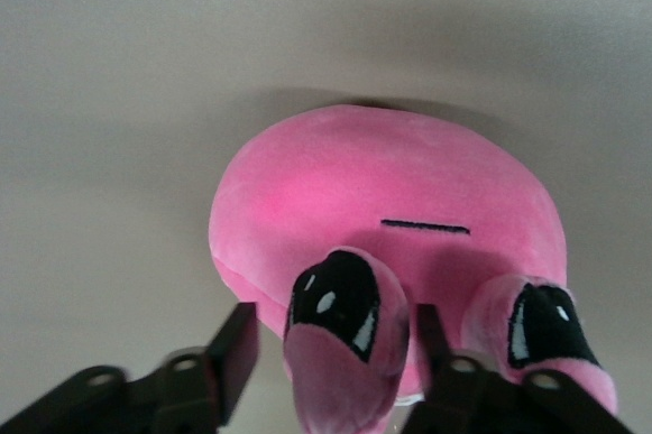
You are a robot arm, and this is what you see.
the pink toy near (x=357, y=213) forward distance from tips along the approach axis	1.5 centimeters
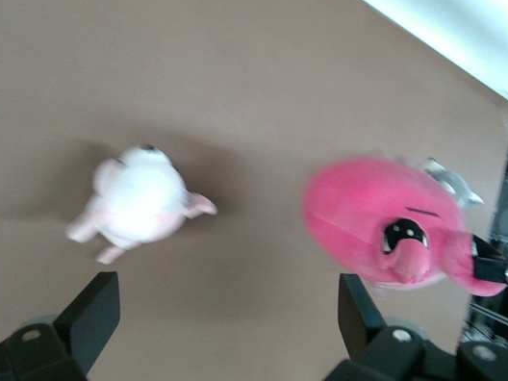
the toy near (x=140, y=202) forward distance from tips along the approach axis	23.6 centimeters
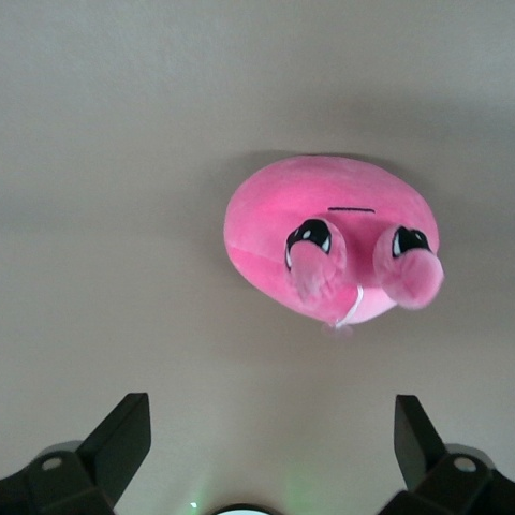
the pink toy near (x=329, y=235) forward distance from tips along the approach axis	12.5 centimeters
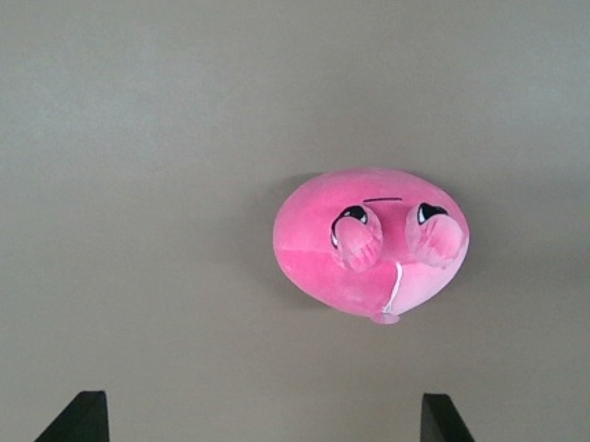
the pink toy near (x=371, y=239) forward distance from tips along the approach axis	26.3 centimeters
